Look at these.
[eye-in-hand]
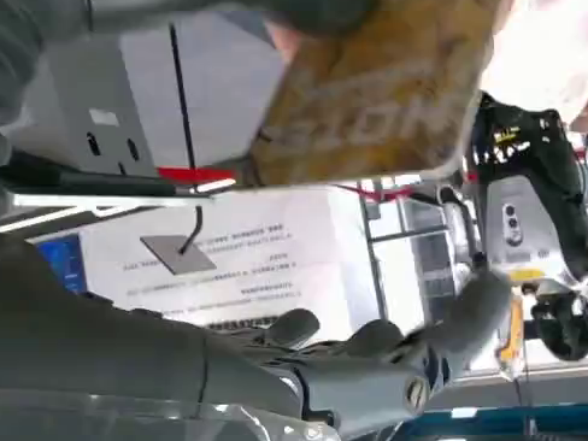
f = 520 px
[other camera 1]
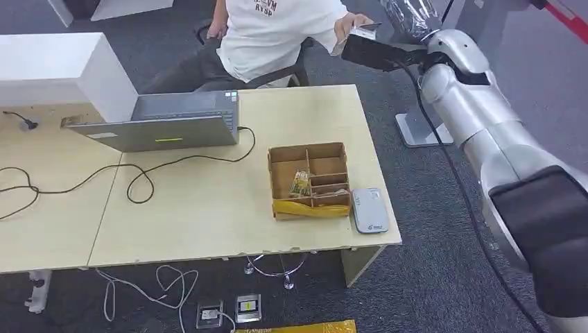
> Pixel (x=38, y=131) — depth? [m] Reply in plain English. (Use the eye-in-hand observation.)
Pixel (x=38, y=131) is at a depth of 1.06 meters.
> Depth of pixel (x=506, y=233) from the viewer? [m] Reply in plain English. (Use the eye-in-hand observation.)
Along the camera's viewing axis, pixel (x=506, y=233) is 1.64 meters out.
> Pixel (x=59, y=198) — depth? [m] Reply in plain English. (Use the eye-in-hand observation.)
The distance between the lens and pixel (x=59, y=198) is 0.93 meters.
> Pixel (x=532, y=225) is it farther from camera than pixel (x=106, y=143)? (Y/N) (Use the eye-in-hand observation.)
Y
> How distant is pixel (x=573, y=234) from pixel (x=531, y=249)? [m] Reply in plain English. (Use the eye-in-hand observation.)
The vector from pixel (x=531, y=249) to pixel (x=573, y=234) has a length of 0.13 meters.
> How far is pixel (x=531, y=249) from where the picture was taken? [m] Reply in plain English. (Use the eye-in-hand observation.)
The distance between the camera and pixel (x=531, y=249) comes out to 1.56 meters.
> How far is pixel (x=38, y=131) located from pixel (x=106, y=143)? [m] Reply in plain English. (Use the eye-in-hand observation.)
Between pixel (x=38, y=131) and pixel (x=106, y=143), the distance is 0.12 meters.
